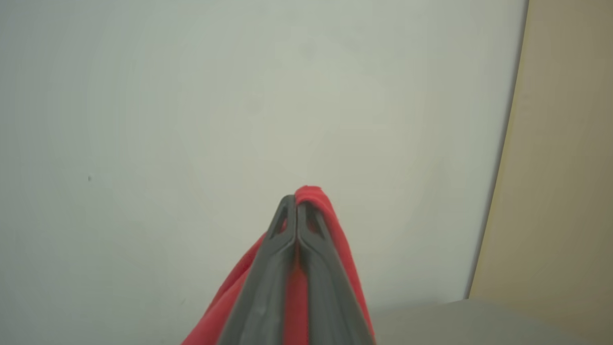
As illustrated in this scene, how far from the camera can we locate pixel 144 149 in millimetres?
451

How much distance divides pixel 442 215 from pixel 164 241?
0.71m

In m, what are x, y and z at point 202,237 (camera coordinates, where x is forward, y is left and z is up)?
(0.511, 0.218, -0.136)

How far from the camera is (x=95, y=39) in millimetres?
403

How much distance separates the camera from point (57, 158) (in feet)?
1.29

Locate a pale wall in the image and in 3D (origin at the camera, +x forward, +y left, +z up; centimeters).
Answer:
[135, 121], at (44.1, 29.9, 9.0)

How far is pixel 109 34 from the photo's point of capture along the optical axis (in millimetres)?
411

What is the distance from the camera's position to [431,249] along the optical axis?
70.9cm

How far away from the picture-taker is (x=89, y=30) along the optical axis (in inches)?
15.68

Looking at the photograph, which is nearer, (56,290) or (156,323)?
(56,290)

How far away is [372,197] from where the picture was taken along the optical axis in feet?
2.01

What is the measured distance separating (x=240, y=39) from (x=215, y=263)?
450 mm

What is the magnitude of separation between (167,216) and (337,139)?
0.38m

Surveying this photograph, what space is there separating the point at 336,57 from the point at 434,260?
2.059 ft

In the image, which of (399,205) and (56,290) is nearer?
(56,290)

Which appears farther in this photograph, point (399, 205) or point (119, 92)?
point (399, 205)

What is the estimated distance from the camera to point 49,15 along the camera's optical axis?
1.226 ft

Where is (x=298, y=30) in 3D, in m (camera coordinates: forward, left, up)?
(0.491, 0.016, 0.267)
